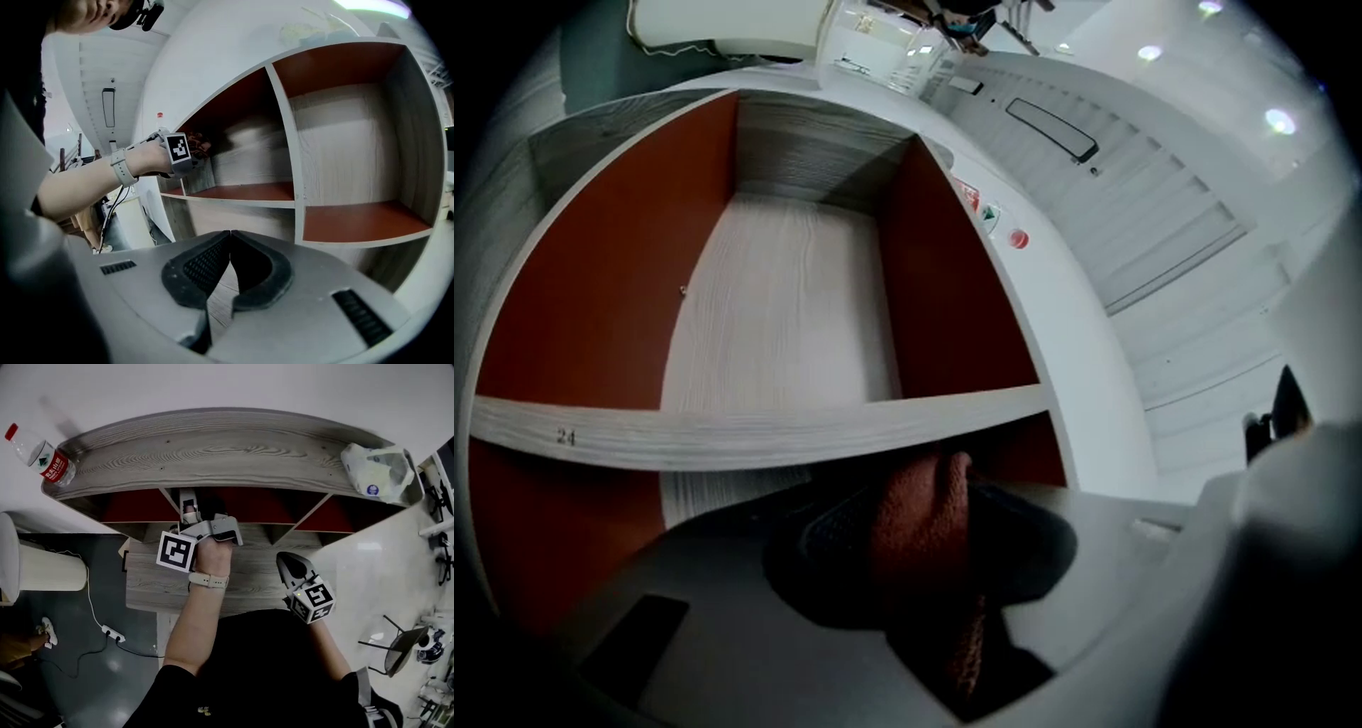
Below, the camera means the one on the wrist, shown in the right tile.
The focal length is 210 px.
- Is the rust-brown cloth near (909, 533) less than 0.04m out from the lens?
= No.
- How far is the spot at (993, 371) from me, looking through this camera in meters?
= 0.106
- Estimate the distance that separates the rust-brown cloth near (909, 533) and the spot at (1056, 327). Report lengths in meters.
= 0.507
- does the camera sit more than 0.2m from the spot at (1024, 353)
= No.
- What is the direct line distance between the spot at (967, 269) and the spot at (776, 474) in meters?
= 0.191
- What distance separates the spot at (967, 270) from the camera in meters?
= 0.123
